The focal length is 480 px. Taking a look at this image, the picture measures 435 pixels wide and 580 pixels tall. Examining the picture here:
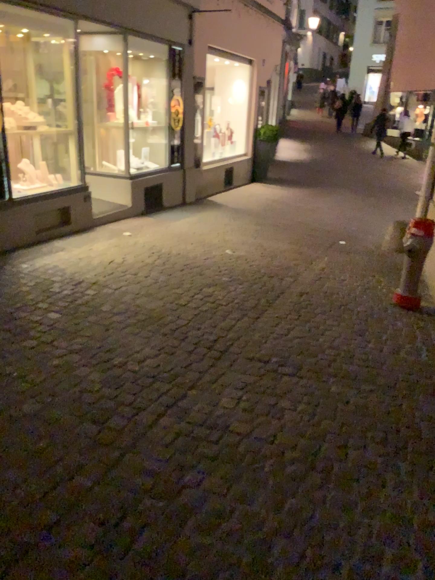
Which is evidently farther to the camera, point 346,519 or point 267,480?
point 267,480

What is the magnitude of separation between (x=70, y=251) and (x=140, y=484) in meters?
3.47

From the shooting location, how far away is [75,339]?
3.12 m

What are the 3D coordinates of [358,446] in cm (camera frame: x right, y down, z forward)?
(65, 75, 223)

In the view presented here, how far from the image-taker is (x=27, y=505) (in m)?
1.79

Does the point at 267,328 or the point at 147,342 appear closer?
the point at 147,342

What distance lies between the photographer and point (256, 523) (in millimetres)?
1754

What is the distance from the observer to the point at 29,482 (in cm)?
190

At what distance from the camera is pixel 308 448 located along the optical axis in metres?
2.20

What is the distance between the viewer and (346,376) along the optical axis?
2930 mm

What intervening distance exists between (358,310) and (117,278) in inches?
82.9

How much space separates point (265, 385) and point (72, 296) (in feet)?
5.95

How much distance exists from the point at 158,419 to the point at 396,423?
119 cm

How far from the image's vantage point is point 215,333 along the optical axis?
3461mm

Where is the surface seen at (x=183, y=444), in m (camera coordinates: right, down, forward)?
(-0.15, 0.73, 2.20)

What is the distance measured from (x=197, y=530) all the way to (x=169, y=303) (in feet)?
7.66

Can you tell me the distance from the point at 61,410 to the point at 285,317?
6.56 ft

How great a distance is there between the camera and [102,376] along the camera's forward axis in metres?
2.73

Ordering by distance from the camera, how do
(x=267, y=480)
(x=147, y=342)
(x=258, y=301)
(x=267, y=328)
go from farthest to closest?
1. (x=258, y=301)
2. (x=267, y=328)
3. (x=147, y=342)
4. (x=267, y=480)

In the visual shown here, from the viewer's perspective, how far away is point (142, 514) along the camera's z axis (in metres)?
1.78

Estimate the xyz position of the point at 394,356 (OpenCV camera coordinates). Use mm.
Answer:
(1180, 479, 3221)

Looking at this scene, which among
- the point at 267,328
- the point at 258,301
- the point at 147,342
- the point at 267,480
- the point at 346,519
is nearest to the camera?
the point at 346,519
